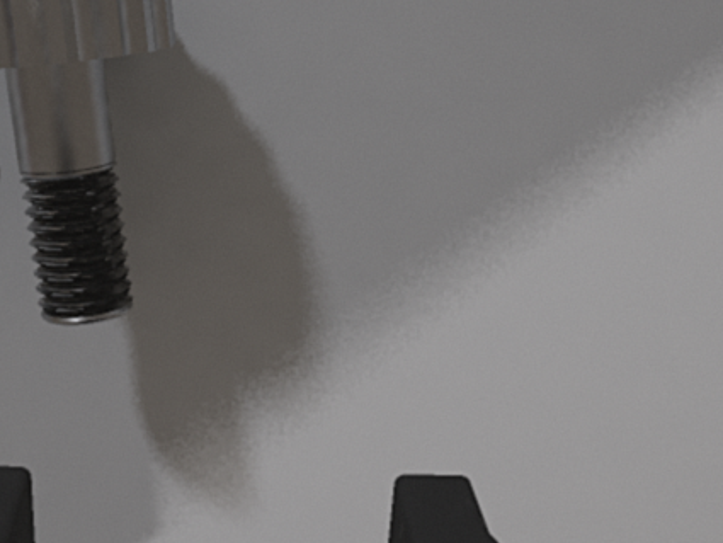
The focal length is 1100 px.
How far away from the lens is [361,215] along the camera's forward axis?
0.670ft

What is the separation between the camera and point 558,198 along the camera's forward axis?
21.1 centimetres

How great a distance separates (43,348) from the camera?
0.652ft

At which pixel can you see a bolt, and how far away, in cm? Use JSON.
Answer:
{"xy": [58, 106], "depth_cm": 16.2}

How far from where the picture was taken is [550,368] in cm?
22.0

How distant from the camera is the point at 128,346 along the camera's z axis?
0.662ft

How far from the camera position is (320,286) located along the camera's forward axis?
20.6cm

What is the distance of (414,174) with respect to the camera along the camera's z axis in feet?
0.670

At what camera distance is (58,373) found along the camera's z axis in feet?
0.658
